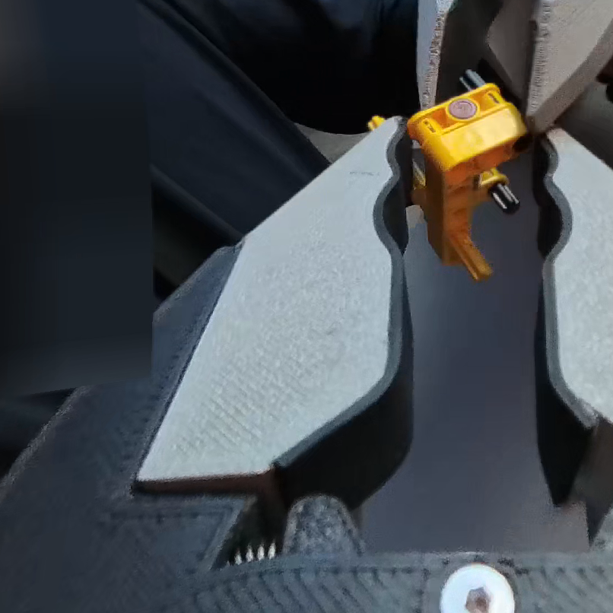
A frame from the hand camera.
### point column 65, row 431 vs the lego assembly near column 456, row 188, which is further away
the lego assembly near column 456, row 188

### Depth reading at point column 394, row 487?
around 26.5 centimetres

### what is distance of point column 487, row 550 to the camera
around 21.2 centimetres

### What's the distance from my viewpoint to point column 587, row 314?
around 7.7 centimetres

